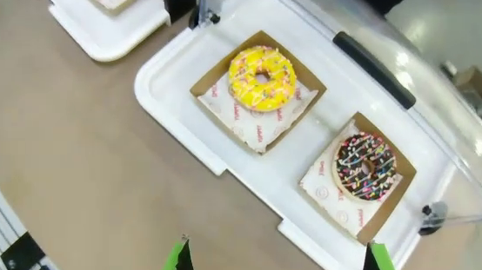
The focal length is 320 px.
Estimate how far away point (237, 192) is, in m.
0.415
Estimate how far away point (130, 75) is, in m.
0.417
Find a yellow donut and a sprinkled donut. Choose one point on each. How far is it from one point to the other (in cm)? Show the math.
Yellow donut: pixel (258, 95), depth ≈ 40.6 cm
Sprinkled donut: pixel (363, 167), depth ≈ 42.2 cm
Offset in the image plane ≈ 17.2 cm
Depth offset = 42.2 − 40.6 = 1.6 cm
Distance = √(offset in the image plane² + depth offset²) = √(17.2² + 1.6²) = 17.3 cm
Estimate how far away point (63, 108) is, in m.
0.392
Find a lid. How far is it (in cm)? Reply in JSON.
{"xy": [413, 104], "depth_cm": 25.9}
